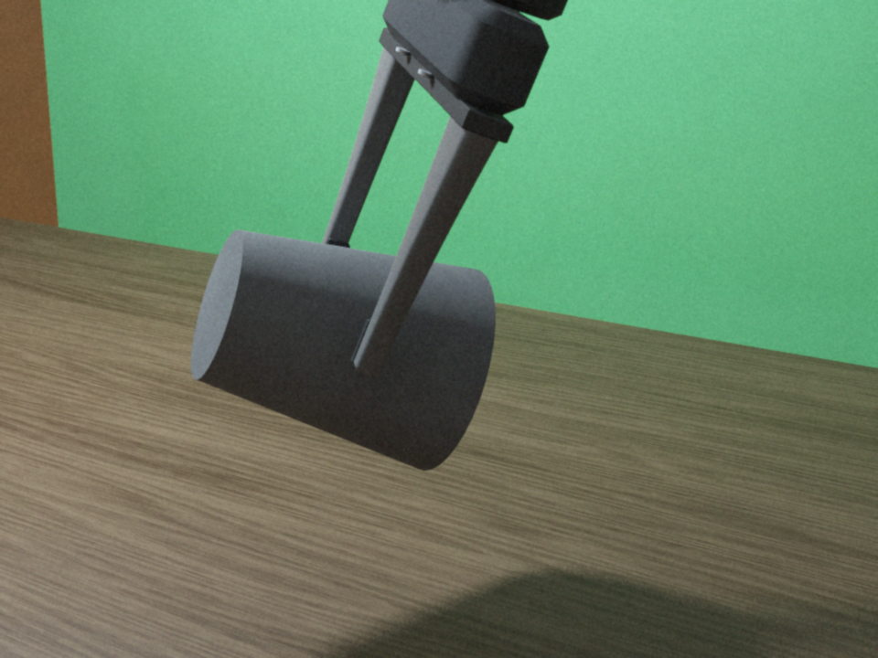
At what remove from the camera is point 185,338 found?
804mm

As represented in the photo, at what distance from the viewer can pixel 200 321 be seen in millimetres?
463

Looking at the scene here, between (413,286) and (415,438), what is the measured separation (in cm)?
6.6

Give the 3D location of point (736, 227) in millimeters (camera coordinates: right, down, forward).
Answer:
(202, -69, 898)

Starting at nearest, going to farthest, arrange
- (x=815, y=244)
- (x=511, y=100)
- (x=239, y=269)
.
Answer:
(x=511, y=100) < (x=239, y=269) < (x=815, y=244)

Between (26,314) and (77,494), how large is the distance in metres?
0.305

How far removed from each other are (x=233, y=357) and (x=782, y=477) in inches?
11.36

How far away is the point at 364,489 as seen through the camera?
1.924 feet

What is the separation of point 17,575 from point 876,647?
0.317 meters

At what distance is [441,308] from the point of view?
44.3 centimetres

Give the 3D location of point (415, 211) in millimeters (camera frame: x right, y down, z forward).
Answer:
(-7, -36, 402)

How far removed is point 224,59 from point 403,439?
2.402ft

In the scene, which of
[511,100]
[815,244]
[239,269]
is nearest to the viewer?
[511,100]

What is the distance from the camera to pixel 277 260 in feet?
1.418

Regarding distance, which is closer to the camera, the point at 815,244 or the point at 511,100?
the point at 511,100

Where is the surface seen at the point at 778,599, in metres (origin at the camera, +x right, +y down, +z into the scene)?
(0.126, 0.100, 0.491)

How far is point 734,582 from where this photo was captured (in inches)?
19.81

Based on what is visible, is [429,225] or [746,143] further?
[746,143]

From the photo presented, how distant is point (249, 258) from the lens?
429 millimetres

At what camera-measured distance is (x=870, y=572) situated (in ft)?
1.679

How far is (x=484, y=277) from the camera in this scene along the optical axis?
46.4 centimetres

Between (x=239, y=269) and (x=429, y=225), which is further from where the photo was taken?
(x=239, y=269)

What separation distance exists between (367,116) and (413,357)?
0.328 feet
